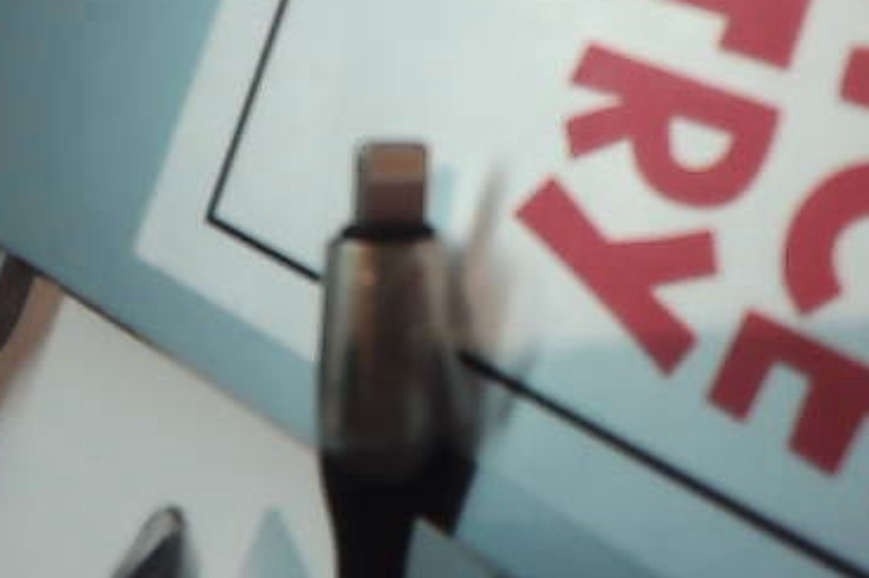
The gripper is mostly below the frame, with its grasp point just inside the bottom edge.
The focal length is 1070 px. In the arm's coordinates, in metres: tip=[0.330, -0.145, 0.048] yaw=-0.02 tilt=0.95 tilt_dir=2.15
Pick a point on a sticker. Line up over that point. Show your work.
Sticker: at (801, 17)
Going straight down, the gripper lands at: (449, 547)
Error right in the image ≈ 0.043 m
Error up in the image ≈ 0.043 m
Image right, in the arm's axes = (cos(yaw), sin(yaw)) = (cos(-0.02), sin(-0.02)) = (1.000, -0.020)
Image up, in the arm's axes = (-sin(yaw), cos(yaw)) = (0.020, 1.000)
Move = error right * image right + error up * image up = 0.043 * (1.000, -0.020) + 0.043 * (0.020, 1.000) = (0.044, 0.042) m
Target = tip + move = (0.330, -0.145) + (0.044, 0.042) = (0.374, -0.103) m
Length of the move = sqrt(0.044^2 + 0.042^2) = 0.061 m
Already lined up (within 0.02 m)? 0.061 >= 0.02, so no
